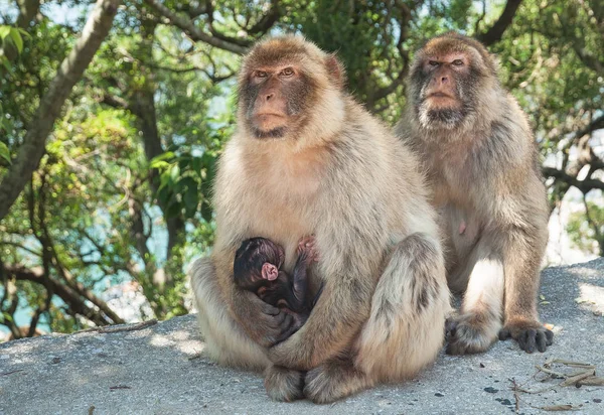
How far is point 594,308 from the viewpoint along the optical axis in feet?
16.6

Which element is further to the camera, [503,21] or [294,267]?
[503,21]

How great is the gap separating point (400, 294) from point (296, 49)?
51.4 inches

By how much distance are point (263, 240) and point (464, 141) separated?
156 centimetres

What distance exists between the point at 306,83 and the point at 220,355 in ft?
5.27

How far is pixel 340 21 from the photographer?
7.26 m

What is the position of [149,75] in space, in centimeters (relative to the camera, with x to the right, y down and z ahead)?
(-197, -171, 999)

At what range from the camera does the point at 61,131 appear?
923cm

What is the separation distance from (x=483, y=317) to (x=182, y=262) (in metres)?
5.55

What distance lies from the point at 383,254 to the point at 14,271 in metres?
7.62

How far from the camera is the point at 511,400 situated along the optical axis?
12.1 feet

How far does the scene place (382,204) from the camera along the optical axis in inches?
151

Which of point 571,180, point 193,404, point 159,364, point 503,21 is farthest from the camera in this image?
point 571,180

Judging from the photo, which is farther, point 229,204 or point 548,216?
point 548,216

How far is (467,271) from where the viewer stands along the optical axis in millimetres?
5074

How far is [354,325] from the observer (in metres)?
3.72

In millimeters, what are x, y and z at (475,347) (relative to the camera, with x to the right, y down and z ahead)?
(973, 781, 4336)

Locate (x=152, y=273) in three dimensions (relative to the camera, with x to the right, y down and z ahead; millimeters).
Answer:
(-1908, 841, 9875)

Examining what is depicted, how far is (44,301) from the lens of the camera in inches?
414

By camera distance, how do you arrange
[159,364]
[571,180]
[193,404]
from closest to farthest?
[193,404], [159,364], [571,180]

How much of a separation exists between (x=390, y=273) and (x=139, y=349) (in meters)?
1.87

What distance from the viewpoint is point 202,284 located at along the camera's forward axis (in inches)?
169

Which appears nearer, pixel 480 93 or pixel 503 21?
pixel 480 93
